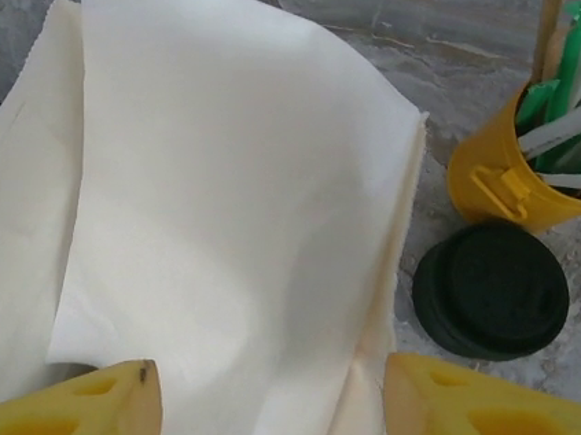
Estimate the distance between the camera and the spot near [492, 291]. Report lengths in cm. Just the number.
34.7
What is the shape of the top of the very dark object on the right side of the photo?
Round
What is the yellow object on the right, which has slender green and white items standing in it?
Bucket
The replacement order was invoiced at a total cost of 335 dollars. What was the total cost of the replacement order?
The total cost of the replacement order was 335 dollars.
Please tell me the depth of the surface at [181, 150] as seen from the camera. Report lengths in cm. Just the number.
16.6
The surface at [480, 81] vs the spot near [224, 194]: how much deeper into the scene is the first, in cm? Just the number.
28.4
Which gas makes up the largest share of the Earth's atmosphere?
Nitrogen makes up the largest share of the Earth's atmosphere.
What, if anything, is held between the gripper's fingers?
Nothing appears to be held
